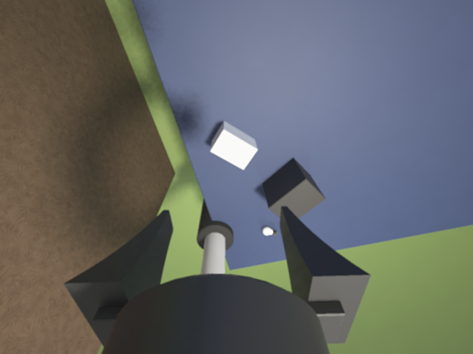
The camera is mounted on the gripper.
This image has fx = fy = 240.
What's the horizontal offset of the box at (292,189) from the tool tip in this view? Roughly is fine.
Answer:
Right: 11 cm.
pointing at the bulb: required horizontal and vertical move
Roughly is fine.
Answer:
Right: 9 cm / down: 30 cm.
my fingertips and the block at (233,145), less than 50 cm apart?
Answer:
Yes.
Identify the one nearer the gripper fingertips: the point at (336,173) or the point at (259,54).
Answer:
The point at (259,54).
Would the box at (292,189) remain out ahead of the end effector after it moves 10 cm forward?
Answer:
Yes.
